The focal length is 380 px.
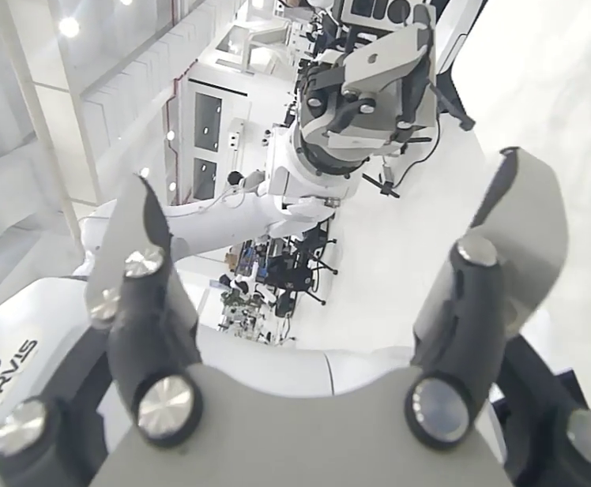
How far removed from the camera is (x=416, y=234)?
7.450 feet

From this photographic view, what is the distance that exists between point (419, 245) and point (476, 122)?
6.192 ft

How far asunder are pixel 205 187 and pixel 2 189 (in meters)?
2.81

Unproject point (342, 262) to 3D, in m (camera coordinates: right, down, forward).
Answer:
(0.583, 0.147, 4.170)

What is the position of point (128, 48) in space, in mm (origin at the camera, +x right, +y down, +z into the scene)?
(-2413, -2861, 4765)

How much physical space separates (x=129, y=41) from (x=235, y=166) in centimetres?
246.2

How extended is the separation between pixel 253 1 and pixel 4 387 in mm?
6634

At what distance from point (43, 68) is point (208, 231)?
420.1 cm

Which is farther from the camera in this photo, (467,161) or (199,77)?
(199,77)

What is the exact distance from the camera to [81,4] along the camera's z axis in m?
3.71

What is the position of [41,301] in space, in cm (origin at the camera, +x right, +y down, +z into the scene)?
(-28.4, 5.7, 43.9)

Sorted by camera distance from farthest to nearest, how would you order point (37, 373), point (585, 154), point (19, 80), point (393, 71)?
point (19, 80) > point (37, 373) > point (585, 154) > point (393, 71)

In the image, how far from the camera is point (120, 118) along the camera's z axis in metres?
4.90

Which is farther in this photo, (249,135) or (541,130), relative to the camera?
(249,135)

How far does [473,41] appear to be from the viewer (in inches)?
17.17

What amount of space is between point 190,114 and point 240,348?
594.4 cm

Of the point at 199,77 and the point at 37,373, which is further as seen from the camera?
the point at 199,77

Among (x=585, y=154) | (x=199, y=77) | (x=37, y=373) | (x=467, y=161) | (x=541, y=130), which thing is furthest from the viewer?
(x=199, y=77)

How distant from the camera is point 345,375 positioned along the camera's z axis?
18.20 inches

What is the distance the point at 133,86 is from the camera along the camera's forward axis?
15.738ft

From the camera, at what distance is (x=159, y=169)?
19.878 feet

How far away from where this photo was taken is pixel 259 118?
564.7 centimetres

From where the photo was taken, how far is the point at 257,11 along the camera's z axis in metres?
5.45
